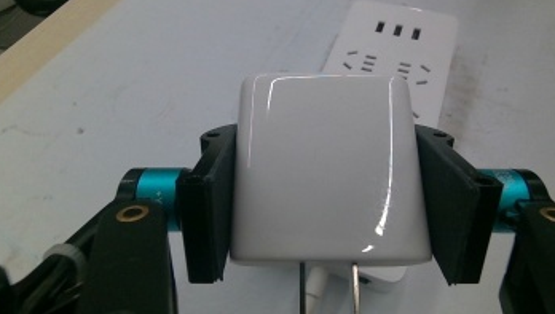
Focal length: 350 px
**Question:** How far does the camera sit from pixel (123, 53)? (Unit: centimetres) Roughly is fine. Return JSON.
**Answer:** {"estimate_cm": 33}

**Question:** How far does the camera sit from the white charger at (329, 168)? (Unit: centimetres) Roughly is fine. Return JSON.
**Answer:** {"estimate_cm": 9}

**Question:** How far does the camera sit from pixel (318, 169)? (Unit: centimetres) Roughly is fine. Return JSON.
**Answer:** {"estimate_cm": 9}

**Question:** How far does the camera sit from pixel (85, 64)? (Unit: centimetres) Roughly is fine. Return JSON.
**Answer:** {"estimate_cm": 33}

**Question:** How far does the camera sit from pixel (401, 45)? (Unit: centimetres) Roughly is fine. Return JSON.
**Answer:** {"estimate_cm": 26}

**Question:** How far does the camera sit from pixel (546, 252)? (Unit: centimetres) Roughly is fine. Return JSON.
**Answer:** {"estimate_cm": 6}

